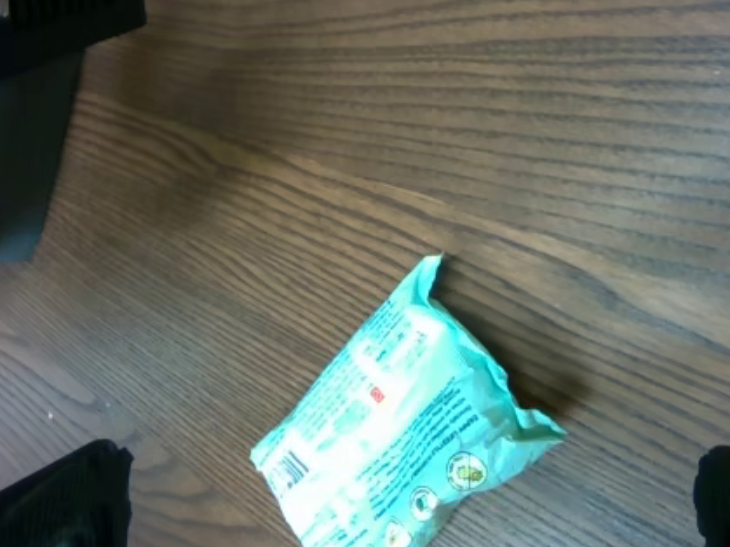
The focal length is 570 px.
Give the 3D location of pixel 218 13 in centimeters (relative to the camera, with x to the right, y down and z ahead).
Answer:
(-7.1, -12.9, 28.5)

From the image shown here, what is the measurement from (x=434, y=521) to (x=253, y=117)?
7.55 inches

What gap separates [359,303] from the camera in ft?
0.765

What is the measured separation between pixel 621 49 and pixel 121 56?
0.899 feet

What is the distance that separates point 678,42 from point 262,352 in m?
0.205

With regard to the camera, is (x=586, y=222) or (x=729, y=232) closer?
(x=729, y=232)

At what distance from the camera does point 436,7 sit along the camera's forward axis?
0.702ft

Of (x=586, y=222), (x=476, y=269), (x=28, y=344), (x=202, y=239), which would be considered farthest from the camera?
(x=28, y=344)

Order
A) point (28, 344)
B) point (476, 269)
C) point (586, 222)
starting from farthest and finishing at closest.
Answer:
1. point (28, 344)
2. point (476, 269)
3. point (586, 222)

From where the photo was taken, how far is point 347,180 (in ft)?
0.779

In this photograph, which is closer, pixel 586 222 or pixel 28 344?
pixel 586 222

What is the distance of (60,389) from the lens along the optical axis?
361mm

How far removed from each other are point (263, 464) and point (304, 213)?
0.341 feet

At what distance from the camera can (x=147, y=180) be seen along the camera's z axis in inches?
12.42

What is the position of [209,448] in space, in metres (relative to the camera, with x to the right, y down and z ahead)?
(-0.074, 0.085, 0.283)

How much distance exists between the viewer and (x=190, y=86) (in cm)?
29.6

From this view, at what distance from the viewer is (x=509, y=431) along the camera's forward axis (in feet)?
0.529

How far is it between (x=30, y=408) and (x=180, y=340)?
0.503 ft

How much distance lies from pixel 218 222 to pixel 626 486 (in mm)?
210

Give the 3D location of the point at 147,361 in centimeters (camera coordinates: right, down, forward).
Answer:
(-11.4, 4.6, 31.3)

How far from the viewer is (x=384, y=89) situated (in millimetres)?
228

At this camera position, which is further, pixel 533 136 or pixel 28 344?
pixel 28 344

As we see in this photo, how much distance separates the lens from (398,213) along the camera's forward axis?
0.223 meters
